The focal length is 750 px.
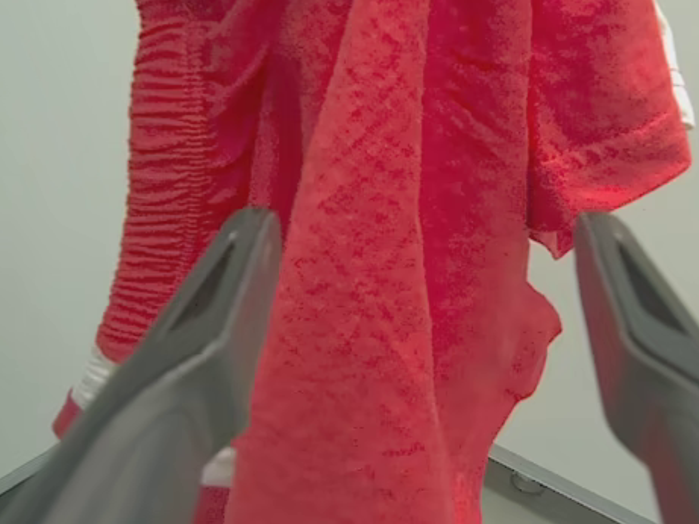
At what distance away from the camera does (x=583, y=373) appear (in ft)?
2.184

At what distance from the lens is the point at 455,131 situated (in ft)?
0.481

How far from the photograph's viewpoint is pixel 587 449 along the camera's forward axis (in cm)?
68.9

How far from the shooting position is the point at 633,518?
692 millimetres

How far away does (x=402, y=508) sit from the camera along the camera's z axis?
136 millimetres

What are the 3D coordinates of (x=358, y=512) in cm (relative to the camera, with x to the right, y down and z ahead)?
(0.2, 4.4, 13.7)

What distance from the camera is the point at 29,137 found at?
57.3cm

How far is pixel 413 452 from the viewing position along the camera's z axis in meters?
0.135

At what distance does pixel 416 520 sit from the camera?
13.6 centimetres

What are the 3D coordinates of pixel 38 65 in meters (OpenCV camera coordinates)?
(-0.232, -0.147, 0.557)

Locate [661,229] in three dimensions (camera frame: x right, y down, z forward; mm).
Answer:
(249, -25, 579)

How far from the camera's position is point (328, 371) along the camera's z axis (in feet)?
0.439
